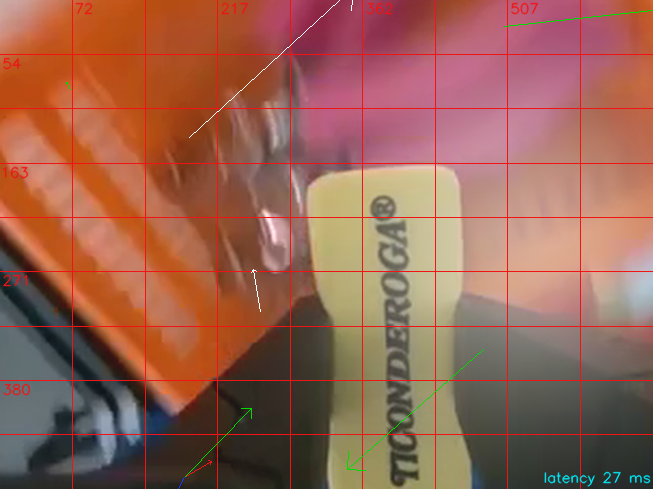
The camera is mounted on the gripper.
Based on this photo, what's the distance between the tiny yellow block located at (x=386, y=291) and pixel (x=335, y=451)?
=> 2.5 centimeters
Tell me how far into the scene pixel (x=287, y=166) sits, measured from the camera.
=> 18.5 centimeters
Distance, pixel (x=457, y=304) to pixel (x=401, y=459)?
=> 2.4 centimeters
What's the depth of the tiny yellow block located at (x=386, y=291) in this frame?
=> 9.4 centimeters
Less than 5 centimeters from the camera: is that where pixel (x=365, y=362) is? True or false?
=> false
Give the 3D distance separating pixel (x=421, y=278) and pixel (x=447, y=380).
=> 1.5 centimeters
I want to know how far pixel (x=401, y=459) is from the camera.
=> 10.1 centimeters
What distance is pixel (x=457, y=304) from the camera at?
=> 9.8 centimeters
